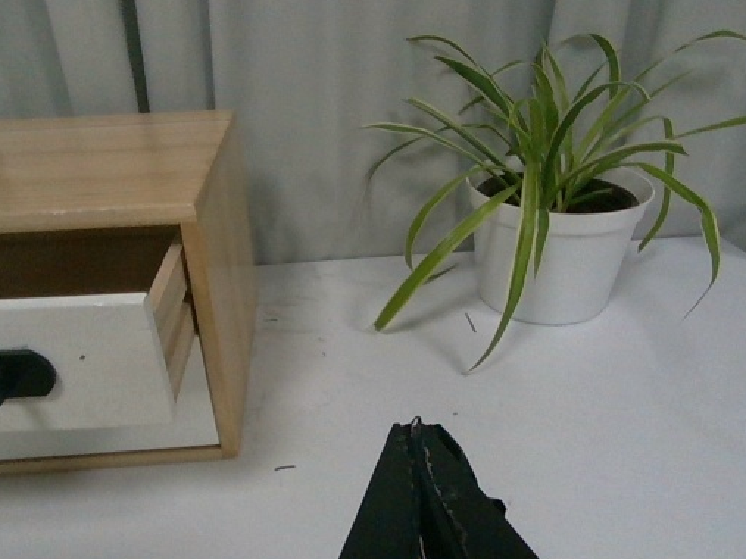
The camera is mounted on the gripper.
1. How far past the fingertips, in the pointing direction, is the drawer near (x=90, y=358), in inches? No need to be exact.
6 inches.
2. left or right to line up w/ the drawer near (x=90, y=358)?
Left.
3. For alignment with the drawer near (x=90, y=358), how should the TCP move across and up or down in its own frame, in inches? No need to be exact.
5 inches to the left, 4 inches down.
